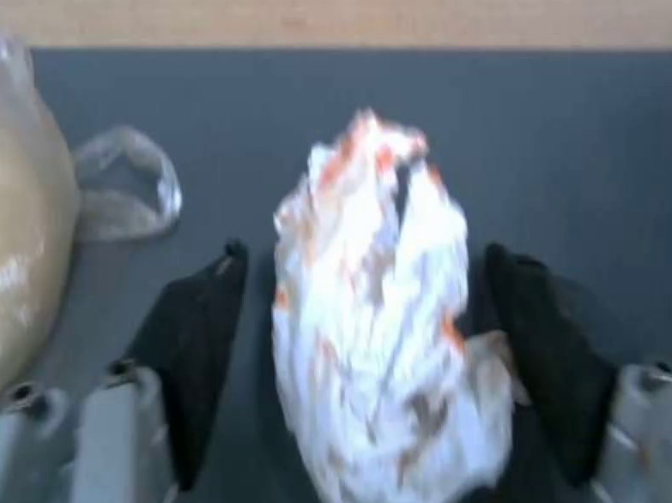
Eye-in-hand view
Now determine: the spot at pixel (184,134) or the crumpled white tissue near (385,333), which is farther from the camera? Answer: the spot at pixel (184,134)
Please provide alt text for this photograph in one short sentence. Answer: A crumpled, stained white piece of paper or tissue lies between two black gripper fingers.
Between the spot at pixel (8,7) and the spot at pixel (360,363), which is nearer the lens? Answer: the spot at pixel (360,363)
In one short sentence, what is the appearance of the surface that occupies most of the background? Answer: The surface is dark grey and looks plain, with a light tan strip beyond its far edge.
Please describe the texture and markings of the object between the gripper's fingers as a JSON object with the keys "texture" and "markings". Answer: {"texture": "crumpled", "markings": "orange-red and brownish stains"}
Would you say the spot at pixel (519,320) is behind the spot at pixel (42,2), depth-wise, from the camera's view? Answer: no
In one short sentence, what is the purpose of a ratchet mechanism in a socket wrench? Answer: It allows the handle to turn the fastener in one direction and swing back freely in the other without removing the socket.
